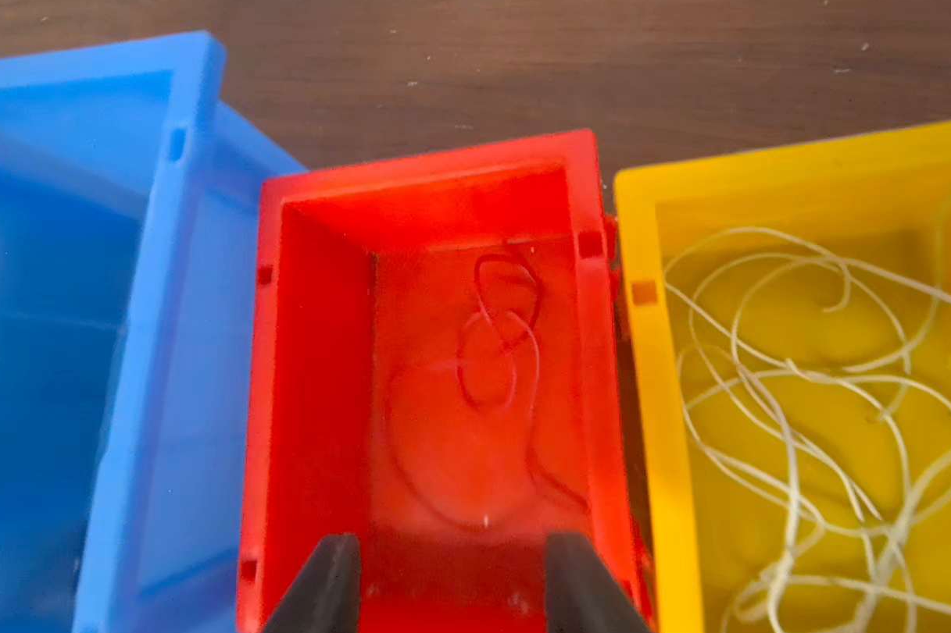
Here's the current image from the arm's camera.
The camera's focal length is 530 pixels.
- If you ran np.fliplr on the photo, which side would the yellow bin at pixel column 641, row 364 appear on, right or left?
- Left
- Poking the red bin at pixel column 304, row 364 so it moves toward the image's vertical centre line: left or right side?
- Left
